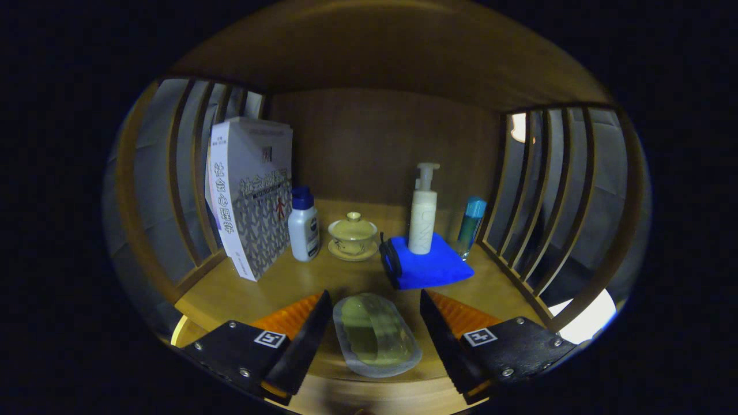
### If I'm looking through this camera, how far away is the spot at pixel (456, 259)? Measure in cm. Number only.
30.6

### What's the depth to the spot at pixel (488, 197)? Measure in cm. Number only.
38.3

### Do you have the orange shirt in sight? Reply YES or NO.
NO

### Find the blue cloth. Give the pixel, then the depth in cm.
(429, 265), 29.1 cm

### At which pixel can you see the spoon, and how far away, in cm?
spoon not found

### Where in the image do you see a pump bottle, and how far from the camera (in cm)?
(423, 213), 31.2 cm

